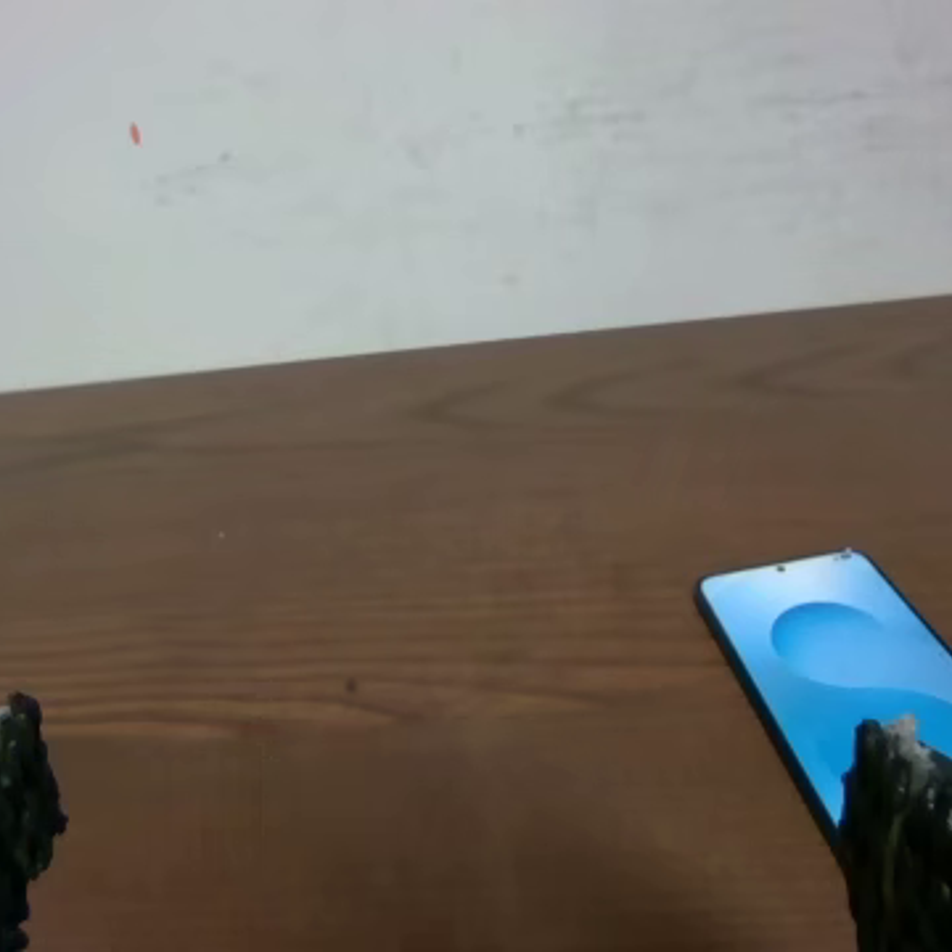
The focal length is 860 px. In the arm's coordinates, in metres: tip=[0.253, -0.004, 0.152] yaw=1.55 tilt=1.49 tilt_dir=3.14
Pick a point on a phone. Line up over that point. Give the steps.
Phone: at (839, 659)
Where the gripper would land: below the picture
Error right in the picture ≈ 0.122 m
Error up in the picture ≈ 0.168 m
Picture right, in the arm's axes = (cos(yaw), sin(yaw)) = (cos(1.55), sin(1.55)) = (0.021, 1.000)
Picture up, in the arm's axes = (-sin(yaw), cos(yaw)) = (-1.000, 0.021)
Move = error right * picture right + error up * picture up = 0.122 * (0.021, 1.000) + 0.168 * (-1.000, 0.021) = (-0.165, 0.126) m
New position = tip + move = (0.253, -0.004) + (-0.165, 0.126) = (0.088, 0.122) m
Distance to move = sqrt((-0.165)^2 + 0.126^2) = 0.208 m
Lined up to begin with (within 0.02 m)? 0.208 >= 0.02, so no
